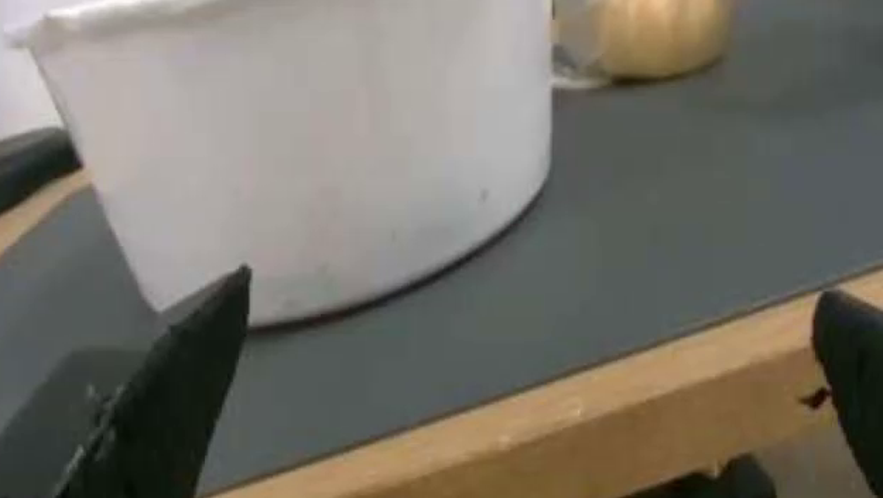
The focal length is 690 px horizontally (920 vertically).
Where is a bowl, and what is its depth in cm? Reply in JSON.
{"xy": [319, 118], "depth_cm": 23.0}
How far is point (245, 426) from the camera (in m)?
0.220
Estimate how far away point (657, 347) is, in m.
0.210
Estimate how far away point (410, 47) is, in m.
0.234
